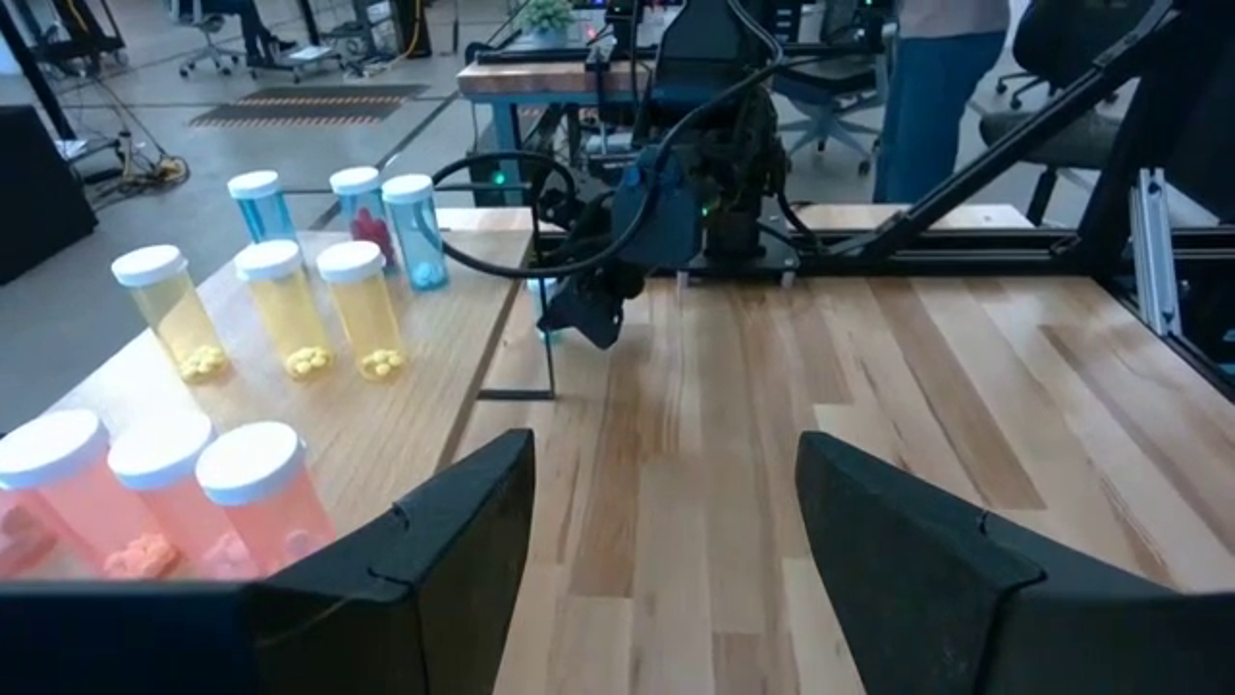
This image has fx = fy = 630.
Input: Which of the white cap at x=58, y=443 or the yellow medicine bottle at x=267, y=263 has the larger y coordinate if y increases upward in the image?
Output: The yellow medicine bottle
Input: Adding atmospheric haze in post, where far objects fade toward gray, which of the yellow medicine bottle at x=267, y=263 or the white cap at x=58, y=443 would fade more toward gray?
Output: The yellow medicine bottle
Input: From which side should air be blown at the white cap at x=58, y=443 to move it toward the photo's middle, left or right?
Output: Left
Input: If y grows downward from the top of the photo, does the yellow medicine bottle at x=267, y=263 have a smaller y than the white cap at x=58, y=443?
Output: Yes
